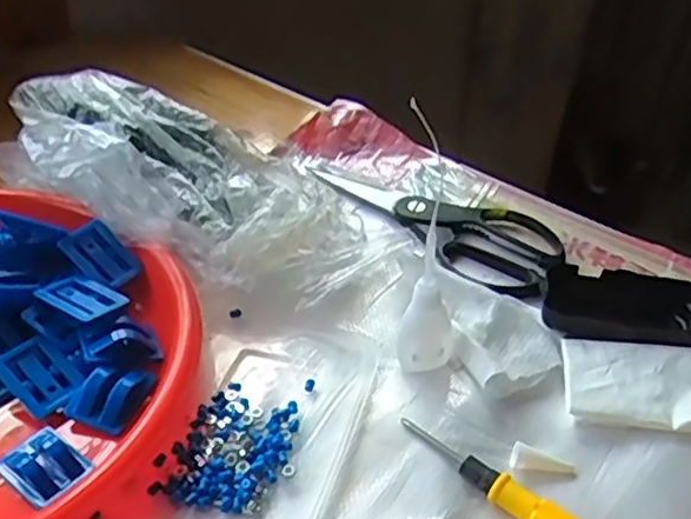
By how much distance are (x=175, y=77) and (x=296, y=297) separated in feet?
1.20

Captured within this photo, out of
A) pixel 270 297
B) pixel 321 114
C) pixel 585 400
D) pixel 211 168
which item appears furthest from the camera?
pixel 321 114

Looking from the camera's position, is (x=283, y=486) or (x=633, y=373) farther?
(x=633, y=373)

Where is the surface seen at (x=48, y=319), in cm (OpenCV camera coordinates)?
(-17.5, 3.6, 45.2)

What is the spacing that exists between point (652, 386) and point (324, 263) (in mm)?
222

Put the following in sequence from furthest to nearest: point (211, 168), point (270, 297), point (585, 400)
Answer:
point (211, 168)
point (270, 297)
point (585, 400)

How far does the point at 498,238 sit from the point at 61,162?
304mm

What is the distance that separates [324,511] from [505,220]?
0.28 meters

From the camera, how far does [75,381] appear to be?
438mm

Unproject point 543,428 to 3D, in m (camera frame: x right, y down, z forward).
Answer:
(0.118, 0.102, 0.429)

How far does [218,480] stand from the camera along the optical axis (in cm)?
38.8

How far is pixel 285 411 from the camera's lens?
0.43 meters

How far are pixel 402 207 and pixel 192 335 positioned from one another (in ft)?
0.69

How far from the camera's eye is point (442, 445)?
41.0 centimetres

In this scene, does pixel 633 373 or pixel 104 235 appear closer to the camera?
pixel 633 373

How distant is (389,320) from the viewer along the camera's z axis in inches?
19.76

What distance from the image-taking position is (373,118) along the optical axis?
66.8 cm

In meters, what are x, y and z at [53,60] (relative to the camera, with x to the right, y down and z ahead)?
(-0.287, -0.195, 0.769)

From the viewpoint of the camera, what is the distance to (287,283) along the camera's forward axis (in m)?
0.48

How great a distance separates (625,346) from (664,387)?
0.04m

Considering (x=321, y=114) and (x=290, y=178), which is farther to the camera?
(x=321, y=114)

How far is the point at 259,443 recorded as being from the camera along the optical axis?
0.41m

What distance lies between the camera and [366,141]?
667 millimetres
